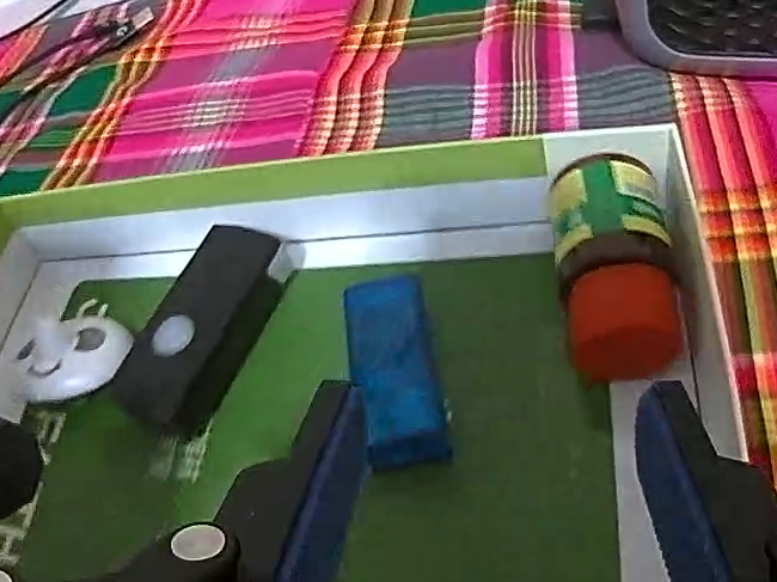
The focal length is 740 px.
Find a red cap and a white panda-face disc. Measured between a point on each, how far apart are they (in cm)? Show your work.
Red cap: pixel (625, 326), depth ≈ 16.8 cm
White panda-face disc: pixel (71, 353), depth ≈ 18.9 cm
Offset in the image plane ≈ 15.6 cm
Depth offset = 18.9 - 16.8 = 2.1 cm
Straight-line distance = √(offset in the image plane² + depth offset²) = √(15.6² + 2.1²) = 15.7 cm
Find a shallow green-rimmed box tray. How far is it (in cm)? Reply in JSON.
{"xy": [310, 167], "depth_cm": 21.4}
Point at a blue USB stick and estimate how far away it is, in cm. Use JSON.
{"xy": [396, 359], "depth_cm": 18.1}
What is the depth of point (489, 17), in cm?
32.2
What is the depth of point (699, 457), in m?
0.094
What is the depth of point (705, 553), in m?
0.077
